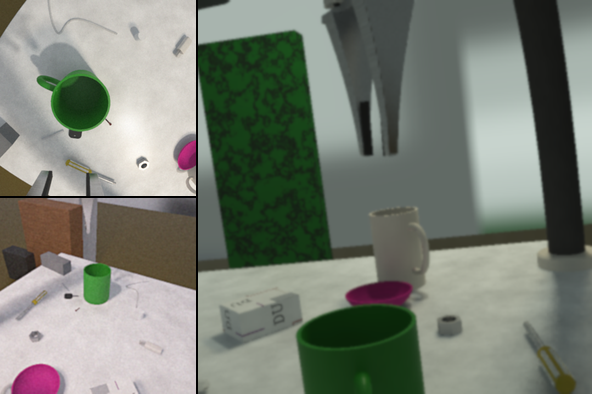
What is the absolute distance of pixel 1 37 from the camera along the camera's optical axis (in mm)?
277

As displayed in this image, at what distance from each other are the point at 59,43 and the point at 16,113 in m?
0.173

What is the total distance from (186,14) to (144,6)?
0.350 ft

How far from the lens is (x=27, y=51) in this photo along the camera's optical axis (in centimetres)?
29.1

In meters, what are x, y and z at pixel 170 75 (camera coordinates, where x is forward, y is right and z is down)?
(0.330, 0.159, -0.050)

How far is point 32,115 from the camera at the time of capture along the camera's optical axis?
0.321 meters

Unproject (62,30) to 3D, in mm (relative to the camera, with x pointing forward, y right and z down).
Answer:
(286, -66, -128)

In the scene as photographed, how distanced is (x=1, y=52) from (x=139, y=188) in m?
0.483

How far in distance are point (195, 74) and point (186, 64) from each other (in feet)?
0.125

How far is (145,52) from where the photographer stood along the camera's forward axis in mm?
314

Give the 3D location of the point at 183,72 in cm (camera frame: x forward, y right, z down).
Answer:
(33.2, 19.4, -5.6)

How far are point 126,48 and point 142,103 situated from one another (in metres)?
0.119

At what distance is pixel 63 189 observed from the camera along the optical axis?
37.3cm

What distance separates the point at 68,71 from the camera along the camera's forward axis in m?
0.309

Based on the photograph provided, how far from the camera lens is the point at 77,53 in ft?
0.992

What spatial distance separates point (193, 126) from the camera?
0.367m

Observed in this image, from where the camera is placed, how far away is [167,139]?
0.366m
